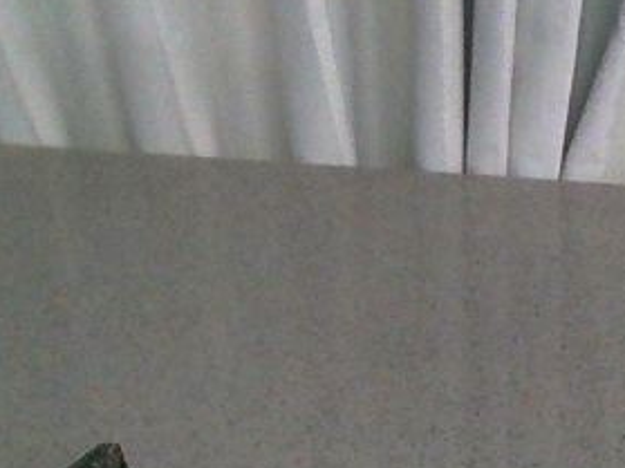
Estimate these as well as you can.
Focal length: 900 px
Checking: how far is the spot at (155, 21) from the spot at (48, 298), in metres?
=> 0.242 m
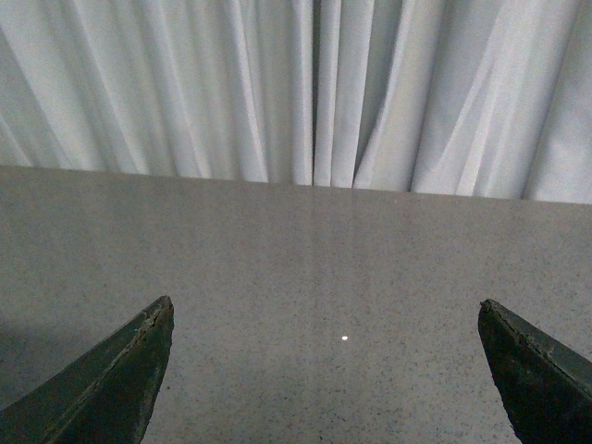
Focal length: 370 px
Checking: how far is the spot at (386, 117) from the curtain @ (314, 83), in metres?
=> 0.126 m
